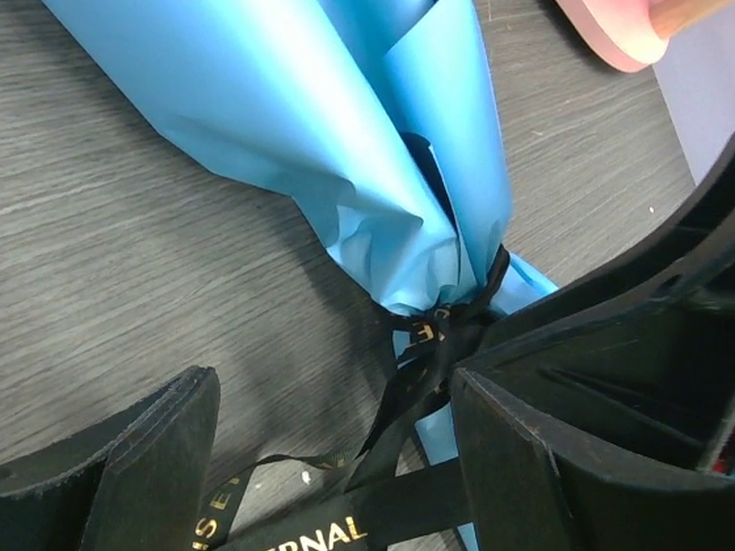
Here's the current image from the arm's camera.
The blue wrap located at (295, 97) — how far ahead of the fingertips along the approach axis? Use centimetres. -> about 6.4 centimeters
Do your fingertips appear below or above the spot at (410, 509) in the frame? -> above
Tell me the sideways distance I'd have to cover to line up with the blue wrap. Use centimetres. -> left by 1.0 centimeters
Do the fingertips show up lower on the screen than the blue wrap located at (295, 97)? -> yes
